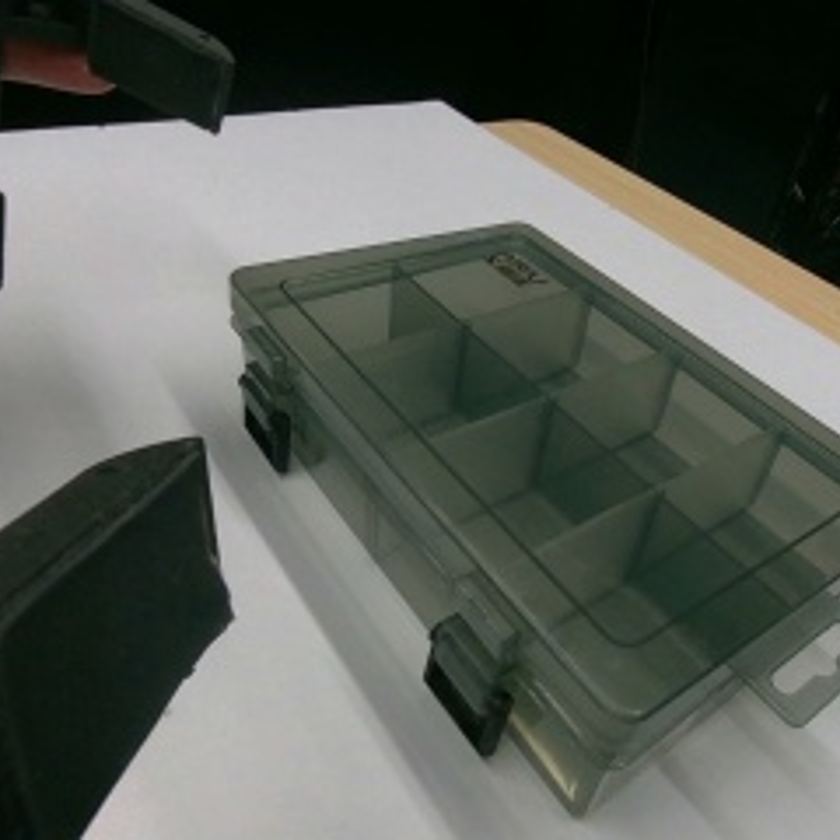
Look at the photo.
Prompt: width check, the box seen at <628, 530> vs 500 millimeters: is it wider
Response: nope

